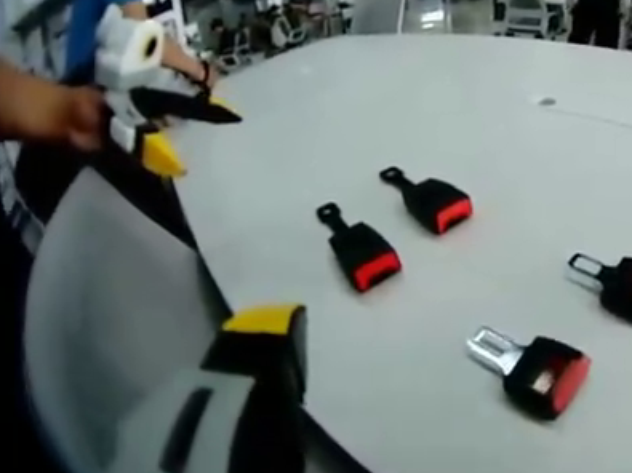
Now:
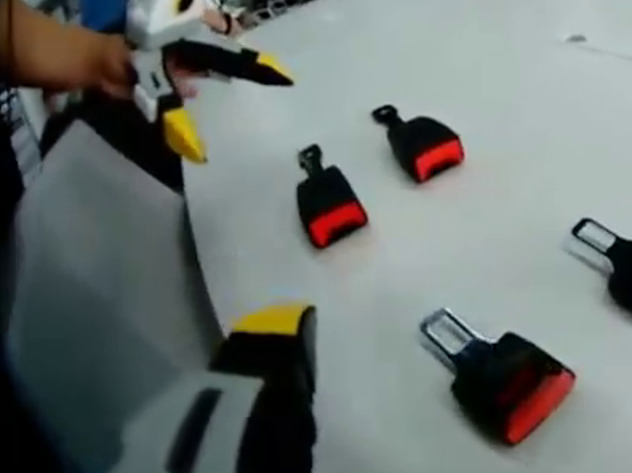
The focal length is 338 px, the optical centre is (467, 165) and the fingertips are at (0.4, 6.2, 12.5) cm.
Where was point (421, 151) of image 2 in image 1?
[441, 208]
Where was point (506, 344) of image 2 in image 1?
[538, 345]
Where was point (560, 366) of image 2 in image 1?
[581, 355]
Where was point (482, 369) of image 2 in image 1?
[524, 363]
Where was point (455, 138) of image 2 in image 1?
[465, 197]
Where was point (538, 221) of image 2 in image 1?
[540, 257]
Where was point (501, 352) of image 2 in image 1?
[535, 351]
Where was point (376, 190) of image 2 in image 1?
[402, 242]
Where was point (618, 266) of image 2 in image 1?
[606, 285]
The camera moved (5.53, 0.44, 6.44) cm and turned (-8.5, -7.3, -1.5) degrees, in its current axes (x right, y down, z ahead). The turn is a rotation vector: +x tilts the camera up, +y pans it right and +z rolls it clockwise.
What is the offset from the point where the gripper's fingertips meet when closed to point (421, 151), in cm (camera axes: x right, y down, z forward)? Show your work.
In image 1: (441, 208)
Lens distortion: small
Corrected for the turn = (441, 208) rotated by (8.5, 7.3, 1.5) degrees = (484, 157)
Disparity in x = 484 − 421 = 63 px
Pixels from centre = 484 − 467 = 17 px
Depth = (focal length × move right − pixels from centre × move ahead) / disparity = (338 × 5.53 − 17 × 6.44) / 63 = (1869.14 − 109.48) / 63 = 1759.66 / 63 = 27.9 cm
Right of the camera = (x − centre x) × depth / focal length = (421 − 467) × 27.9 / 338 = -3.8 cm
Down from the camera = (y − centre y) × depth / focal length = (151 − 165) × 27.9 / 338 = -1.2 cm
Offset = (right, down, depth) − fingertips = (-3.8, -1.2, 27.9) − (0.4, 6.2, 12.5) = (-4.2, -7.4, 15.4) cm
Would closing now pinch that exact spot? no
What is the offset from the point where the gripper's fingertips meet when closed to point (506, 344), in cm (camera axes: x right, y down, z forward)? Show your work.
In image 1: (538, 345)
Lens distortion: too large to triangulate
Depth ≈ 15.3 cm
Right of the camera ≈ 2.0 cm
Down from the camera ≈ 9.0 cm
Offset = (right, down, depth) − fingertips = (2.0, 9.0, 15.3) − (0.4, 6.2, 12.5) = (1.6, 2.8, 2.8) cm
Would closing now pinch that exact spot? no
